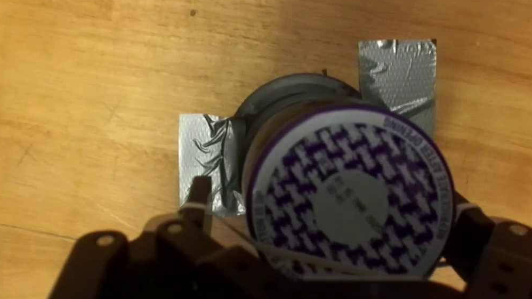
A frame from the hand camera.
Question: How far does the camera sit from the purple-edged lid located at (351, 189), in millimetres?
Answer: 132 mm

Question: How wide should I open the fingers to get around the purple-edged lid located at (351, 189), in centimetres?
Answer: 6.8 cm

